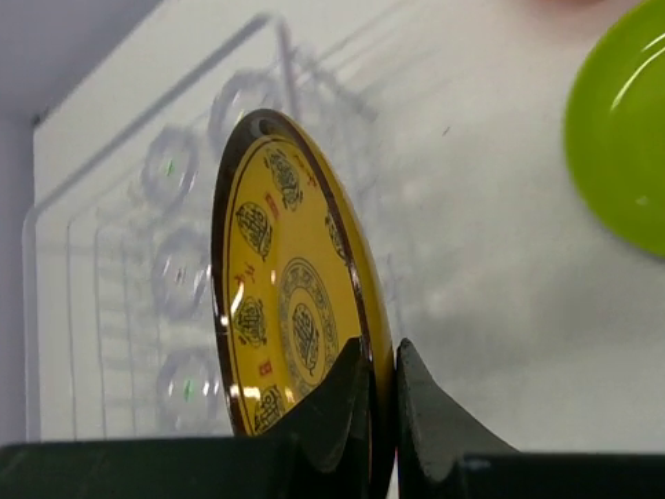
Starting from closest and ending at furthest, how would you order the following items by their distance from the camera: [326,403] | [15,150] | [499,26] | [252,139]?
[326,403] → [252,139] → [499,26] → [15,150]

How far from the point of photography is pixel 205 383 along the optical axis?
0.358 metres

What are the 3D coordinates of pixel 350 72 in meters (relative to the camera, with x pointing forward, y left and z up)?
(0.463, -0.016, 0.149)

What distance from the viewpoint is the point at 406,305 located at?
1.288 ft

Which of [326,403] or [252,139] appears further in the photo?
[252,139]

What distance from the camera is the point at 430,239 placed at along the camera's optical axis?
38.7cm

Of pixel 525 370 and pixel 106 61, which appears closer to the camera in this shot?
pixel 525 370

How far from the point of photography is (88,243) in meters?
0.752

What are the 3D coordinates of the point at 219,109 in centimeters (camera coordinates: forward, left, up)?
(38.3, 7.6, 9.5)

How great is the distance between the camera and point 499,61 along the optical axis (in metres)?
0.368

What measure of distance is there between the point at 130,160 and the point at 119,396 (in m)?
0.286

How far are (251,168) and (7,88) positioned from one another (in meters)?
0.840

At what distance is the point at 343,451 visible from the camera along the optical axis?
0.247 feet

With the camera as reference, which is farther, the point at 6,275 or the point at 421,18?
the point at 6,275

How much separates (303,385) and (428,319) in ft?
0.660

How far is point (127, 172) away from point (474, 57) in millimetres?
480

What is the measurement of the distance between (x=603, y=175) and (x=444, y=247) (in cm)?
12.0

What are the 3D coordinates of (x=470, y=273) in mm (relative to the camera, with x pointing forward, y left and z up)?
(362, -94, -16)

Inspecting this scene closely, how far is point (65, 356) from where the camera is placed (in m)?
0.760

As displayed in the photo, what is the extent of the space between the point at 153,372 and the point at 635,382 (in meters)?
0.491

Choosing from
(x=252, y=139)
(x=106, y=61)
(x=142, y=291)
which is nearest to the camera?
(x=252, y=139)

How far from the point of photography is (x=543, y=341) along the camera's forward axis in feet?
1.054

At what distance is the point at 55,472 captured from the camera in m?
0.035
